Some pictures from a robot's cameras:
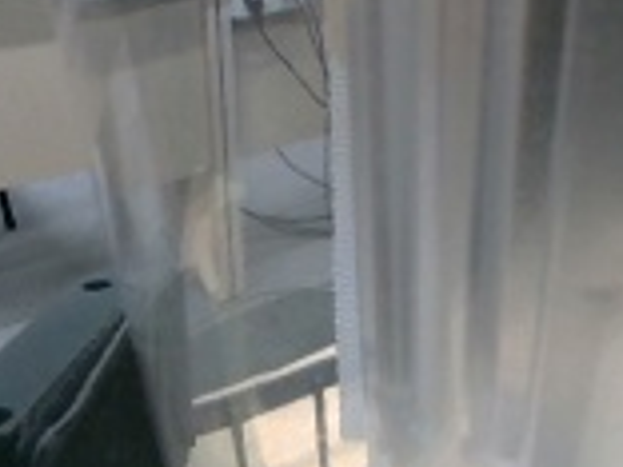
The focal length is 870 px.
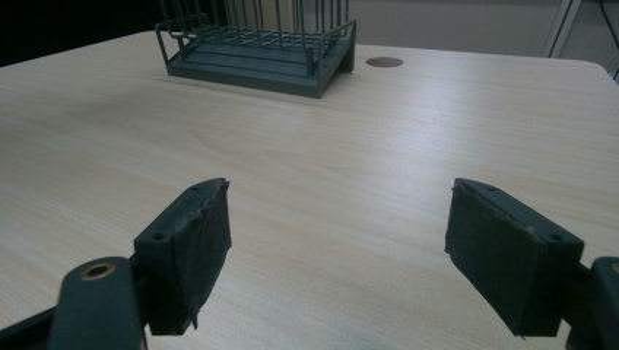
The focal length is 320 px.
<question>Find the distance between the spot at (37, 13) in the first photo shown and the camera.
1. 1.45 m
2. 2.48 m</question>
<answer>1.</answer>
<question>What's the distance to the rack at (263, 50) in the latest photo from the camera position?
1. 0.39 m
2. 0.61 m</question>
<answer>1.</answer>
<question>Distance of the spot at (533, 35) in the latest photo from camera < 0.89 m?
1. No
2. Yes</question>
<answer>1.</answer>
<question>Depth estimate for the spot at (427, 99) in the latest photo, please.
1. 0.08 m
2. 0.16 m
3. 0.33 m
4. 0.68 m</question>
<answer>3.</answer>
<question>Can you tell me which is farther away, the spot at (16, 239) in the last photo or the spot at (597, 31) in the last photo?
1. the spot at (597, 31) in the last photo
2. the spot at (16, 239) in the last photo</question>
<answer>1.</answer>
